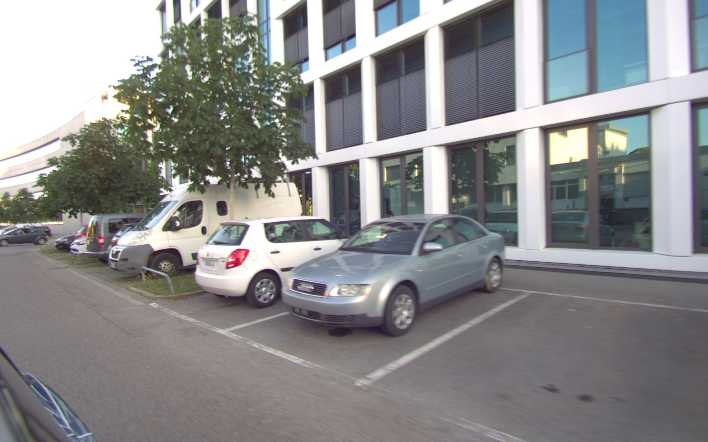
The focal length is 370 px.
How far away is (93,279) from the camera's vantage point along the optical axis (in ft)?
33.6

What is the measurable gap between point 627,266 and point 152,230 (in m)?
10.8

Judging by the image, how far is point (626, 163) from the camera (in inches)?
1058

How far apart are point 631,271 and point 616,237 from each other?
84 centimetres

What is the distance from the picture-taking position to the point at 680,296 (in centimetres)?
570

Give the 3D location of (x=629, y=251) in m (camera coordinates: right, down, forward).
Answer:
(5.86, 0.64, 8.00)

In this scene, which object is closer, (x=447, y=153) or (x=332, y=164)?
(x=447, y=153)

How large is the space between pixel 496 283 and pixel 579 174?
13.7ft

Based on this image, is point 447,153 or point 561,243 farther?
point 447,153

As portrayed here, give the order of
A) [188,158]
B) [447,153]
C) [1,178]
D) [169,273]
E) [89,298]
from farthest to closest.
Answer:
[1,178]
[447,153]
[188,158]
[169,273]
[89,298]

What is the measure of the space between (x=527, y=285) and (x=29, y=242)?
3938 centimetres

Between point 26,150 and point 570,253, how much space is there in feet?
264

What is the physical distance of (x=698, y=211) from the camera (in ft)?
23.9

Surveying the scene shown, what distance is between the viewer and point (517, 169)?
949 centimetres

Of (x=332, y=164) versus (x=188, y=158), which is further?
(x=332, y=164)

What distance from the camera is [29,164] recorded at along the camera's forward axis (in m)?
60.8

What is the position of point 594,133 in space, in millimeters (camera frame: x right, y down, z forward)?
(5444, -1923, 8475)

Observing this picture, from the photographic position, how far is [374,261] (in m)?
4.74

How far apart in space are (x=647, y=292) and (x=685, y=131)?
11.2ft

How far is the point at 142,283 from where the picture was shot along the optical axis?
27.6 feet

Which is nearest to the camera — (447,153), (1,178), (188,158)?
(188,158)

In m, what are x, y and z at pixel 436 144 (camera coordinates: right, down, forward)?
(2.43, -2.18, 10.92)

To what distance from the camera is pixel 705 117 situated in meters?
7.10
